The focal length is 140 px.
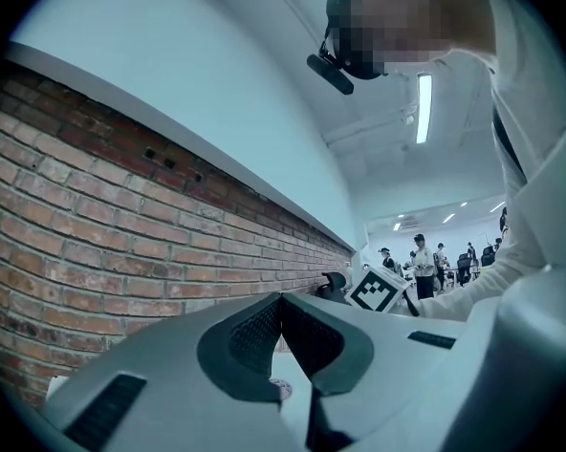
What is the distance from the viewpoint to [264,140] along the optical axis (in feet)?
2.287

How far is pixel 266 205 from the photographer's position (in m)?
0.859

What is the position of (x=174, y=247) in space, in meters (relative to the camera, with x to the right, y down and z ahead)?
(-0.368, 0.076, 0.424)

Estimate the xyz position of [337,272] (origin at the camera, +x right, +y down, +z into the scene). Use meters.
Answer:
(0.503, 0.442, 1.268)

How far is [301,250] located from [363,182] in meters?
2.921

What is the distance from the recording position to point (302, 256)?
114.6 centimetres

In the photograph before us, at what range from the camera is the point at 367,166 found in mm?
2915

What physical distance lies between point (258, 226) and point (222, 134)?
1.586ft

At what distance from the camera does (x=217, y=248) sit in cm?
56.3

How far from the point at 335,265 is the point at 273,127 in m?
1.740

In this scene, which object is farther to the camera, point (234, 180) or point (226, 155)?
point (234, 180)

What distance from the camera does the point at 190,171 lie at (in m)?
0.500

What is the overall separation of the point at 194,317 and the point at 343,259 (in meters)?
2.538

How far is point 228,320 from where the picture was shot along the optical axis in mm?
69

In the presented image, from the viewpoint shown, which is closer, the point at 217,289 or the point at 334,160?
the point at 217,289

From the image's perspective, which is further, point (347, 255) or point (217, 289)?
point (347, 255)

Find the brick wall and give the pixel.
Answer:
[123, 226]

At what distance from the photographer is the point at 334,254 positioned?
1.888 meters
